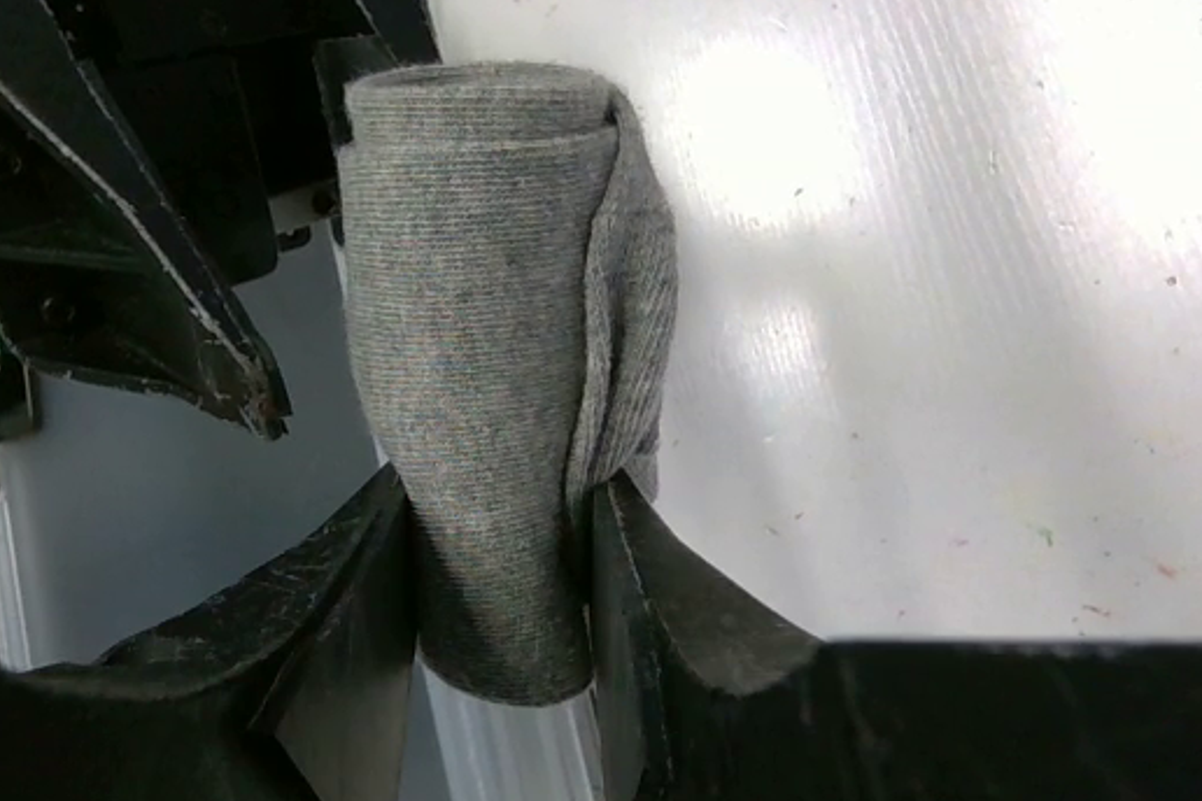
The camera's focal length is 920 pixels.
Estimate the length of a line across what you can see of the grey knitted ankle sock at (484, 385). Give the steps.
Physical size ≈ 4.3 cm
Endpoints: (360, 391), (660, 377)
Apparent size = √((660 − 360)² + (391 − 377)²) = 300 px
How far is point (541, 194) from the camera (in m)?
0.117
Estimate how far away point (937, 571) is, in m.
0.368
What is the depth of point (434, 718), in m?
0.504
